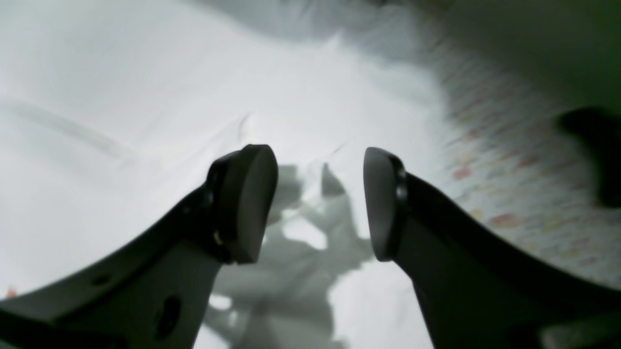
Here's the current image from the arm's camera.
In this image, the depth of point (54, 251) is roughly 19 cm.
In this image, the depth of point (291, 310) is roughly 22 cm.
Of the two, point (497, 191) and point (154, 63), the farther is point (497, 191).
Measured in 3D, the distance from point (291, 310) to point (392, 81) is 29 cm.
